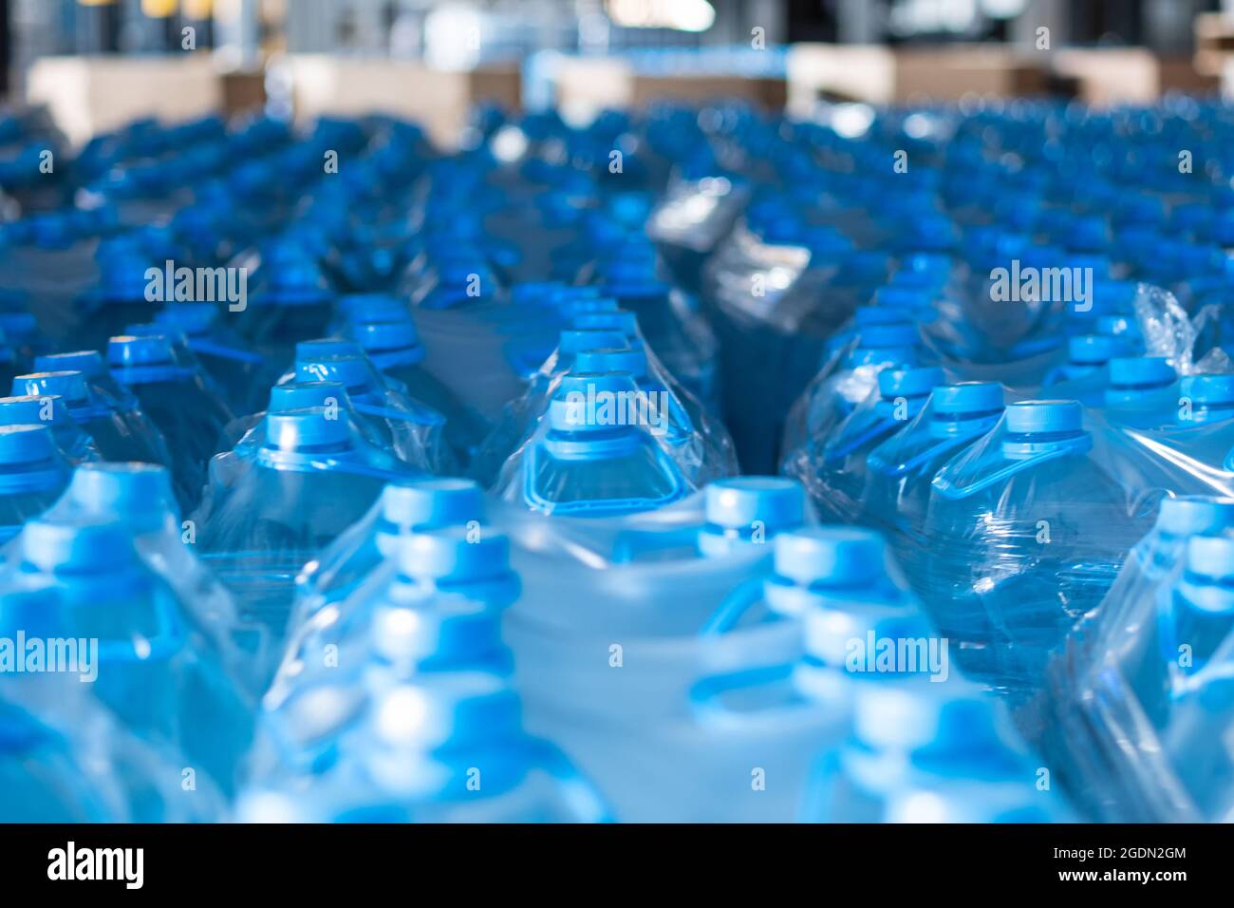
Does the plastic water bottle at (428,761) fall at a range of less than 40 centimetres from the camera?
no
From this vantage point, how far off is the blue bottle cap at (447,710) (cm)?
approx. 87.1 centimetres
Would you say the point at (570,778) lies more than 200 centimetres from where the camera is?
no
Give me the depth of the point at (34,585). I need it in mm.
approx. 974 millimetres
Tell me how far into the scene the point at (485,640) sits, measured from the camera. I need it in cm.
approx. 93.5 centimetres
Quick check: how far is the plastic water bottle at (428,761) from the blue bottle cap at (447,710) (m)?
approx. 0.018 metres
